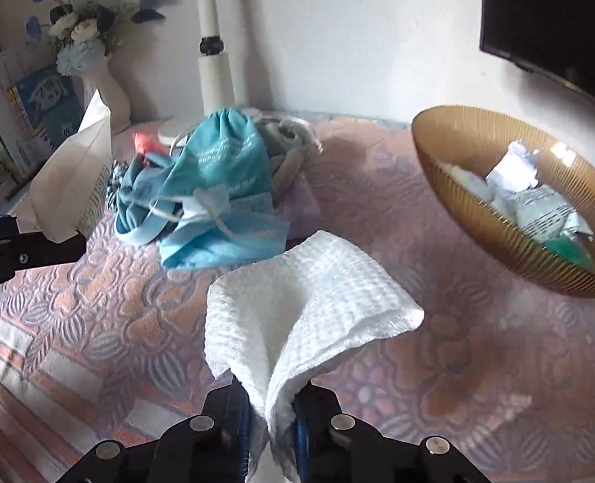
> depth from camera for the spot at pixel (431, 124)
Answer in inches.
11.5 inches
> Checking: how far is the spot at pixel (47, 277) from my camera right now? Answer in inches.
9.0 inches
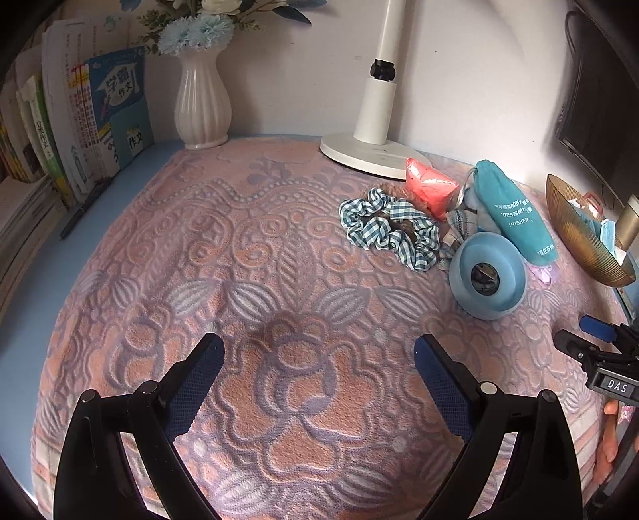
> depth from camera for the spot at pixel (384, 409)
Answer in inches.
4.3 inches
> Checking: how far is the spot at pixel (436, 454) from my camera right now? Answer in inches.
3.6 inches
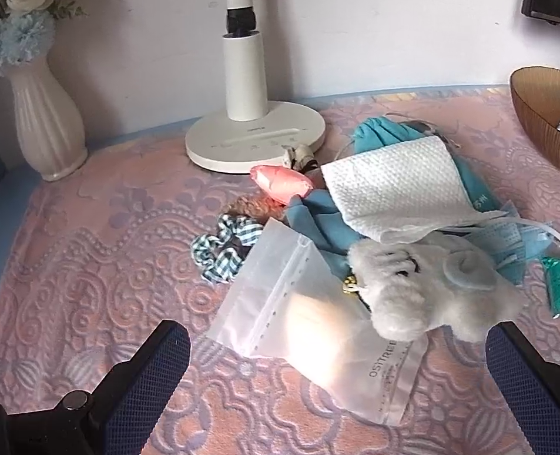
> depth from camera for the spot at pixel (287, 292)
Answer in inches.
8.2 inches
> Checking: how far is the spot at pixel (125, 241) from my camera right now? Answer in inches.
11.7 inches
